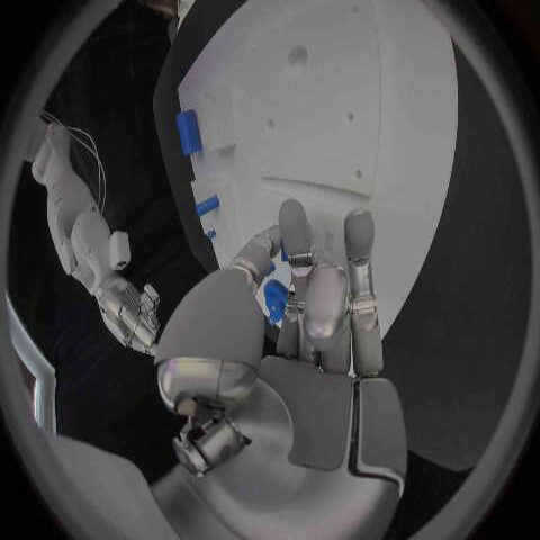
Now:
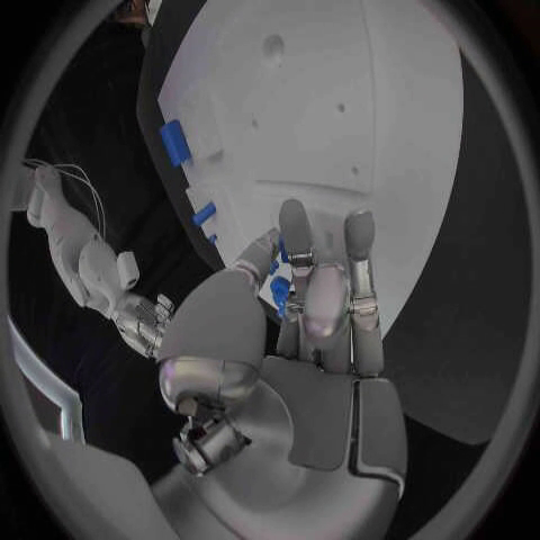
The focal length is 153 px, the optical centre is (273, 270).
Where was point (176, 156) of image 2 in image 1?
[187, 146]
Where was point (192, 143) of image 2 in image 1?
[206, 135]
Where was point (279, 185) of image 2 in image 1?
[285, 183]
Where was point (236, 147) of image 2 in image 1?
[249, 143]
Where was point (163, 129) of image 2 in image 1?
[178, 117]
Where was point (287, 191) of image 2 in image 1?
[292, 190]
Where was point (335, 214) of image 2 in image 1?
[335, 214]
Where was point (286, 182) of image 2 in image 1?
[292, 181]
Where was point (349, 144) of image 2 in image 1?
[354, 150]
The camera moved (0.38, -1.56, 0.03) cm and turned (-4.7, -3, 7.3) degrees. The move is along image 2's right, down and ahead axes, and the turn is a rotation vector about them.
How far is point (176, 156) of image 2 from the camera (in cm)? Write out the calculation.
Match in image 1: (187, 146)
Lens distortion: too large to triangulate
Depth ≈ 17.5 cm
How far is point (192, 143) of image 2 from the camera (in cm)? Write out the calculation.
Match in image 1: (206, 135)
Lens distortion: too large to triangulate
Depth ≈ 16.5 cm
